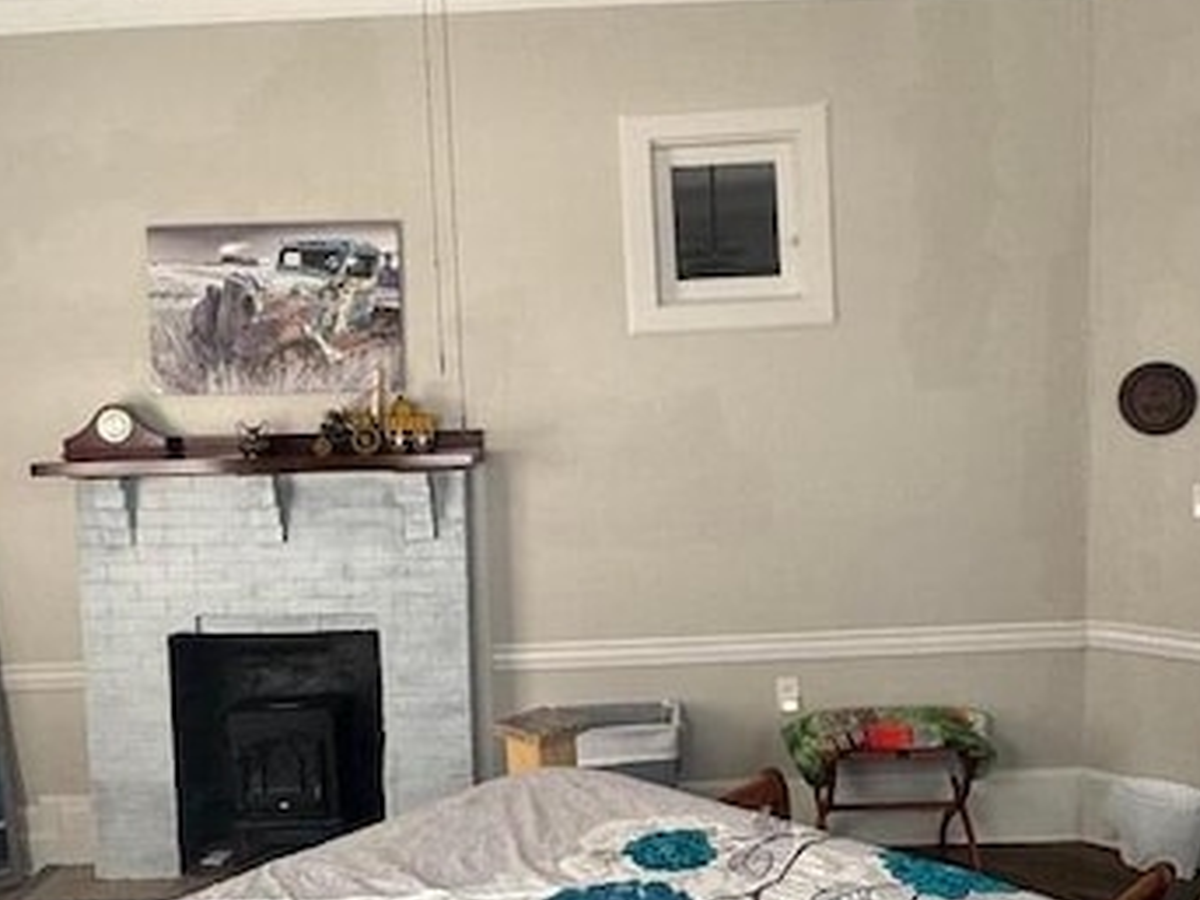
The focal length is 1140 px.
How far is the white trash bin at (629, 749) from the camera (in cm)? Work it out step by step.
Opposite edges: (574, 743), (685, 743)
Actual size ≈ 36.2 cm
Apparent size = 685 - 574 = 111 px
Depth = focal length · actual size / apparent size = 1140 · 36.2 / 111 = 371.8 cm
